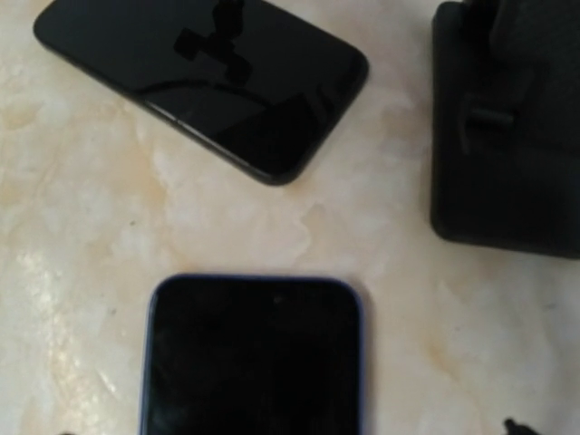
closest to lens, the spot at pixel x=10, y=33 or the spot at pixel x=304, y=374:
the spot at pixel x=304, y=374
the spot at pixel x=520, y=76 depth:
7 in
the spot at pixel x=379, y=34 depth value:
8 in
distant one of the spot at pixel x=538, y=120, the spot at pixel x=565, y=185:
the spot at pixel x=565, y=185
3D dist the spot at pixel x=304, y=374 to the spot at pixel x=520, y=76:
6 in
lens-to-spot at pixel x=348, y=414 distance:
5 in
real distance the spot at pixel x=379, y=34 to the spot at pixel x=538, y=120:
4 in
